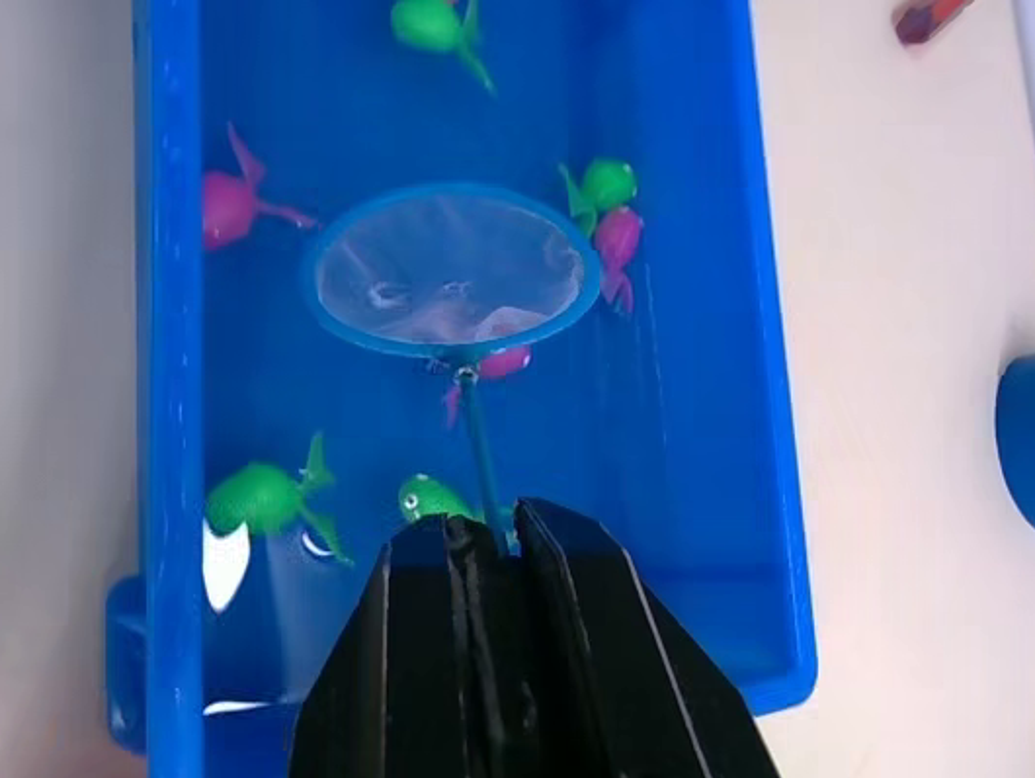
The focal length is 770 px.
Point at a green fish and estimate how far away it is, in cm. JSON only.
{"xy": [610, 184], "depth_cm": 26.1}
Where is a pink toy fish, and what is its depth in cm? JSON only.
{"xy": [233, 204], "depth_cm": 20.5}
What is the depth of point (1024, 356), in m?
0.445
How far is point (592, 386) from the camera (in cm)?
26.9
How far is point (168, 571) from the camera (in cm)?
13.9
